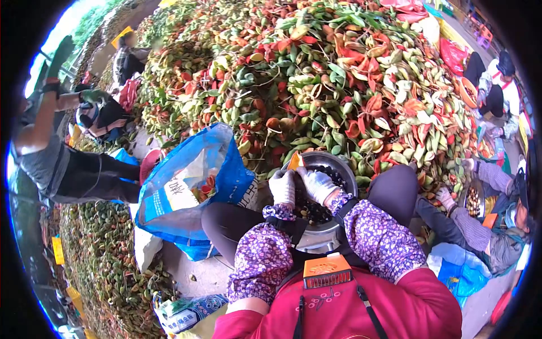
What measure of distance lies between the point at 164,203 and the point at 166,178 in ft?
0.308

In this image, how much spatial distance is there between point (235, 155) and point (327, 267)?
40.6cm

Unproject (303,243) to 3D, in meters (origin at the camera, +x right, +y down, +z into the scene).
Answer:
(0.134, 0.321, 0.808)

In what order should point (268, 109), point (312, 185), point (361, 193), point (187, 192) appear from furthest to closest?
point (268, 109), point (361, 193), point (187, 192), point (312, 185)

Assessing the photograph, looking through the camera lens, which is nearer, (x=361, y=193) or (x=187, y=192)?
(x=187, y=192)

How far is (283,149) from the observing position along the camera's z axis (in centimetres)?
83.9

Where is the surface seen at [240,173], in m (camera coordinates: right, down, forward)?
(-0.111, -0.013, 0.541)

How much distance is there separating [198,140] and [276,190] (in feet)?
1.011

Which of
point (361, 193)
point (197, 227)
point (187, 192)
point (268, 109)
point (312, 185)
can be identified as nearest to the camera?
point (312, 185)

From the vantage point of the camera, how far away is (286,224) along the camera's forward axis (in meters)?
0.413

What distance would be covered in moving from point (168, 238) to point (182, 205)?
0.461ft

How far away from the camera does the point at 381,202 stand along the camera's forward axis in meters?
0.399

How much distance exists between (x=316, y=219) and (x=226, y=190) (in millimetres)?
443

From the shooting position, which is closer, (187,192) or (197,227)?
(197,227)

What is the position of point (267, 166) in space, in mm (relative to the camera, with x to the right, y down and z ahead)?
(-40, -55, 845)

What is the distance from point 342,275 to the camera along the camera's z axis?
0.243 meters

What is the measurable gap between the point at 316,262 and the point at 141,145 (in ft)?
5.627

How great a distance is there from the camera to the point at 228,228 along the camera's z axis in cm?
44.7

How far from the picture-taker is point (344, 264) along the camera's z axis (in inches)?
10.85

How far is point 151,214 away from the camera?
0.452 m

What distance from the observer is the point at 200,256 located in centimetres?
80.6

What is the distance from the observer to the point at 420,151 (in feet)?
1.976

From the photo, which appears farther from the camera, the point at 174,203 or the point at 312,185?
the point at 174,203
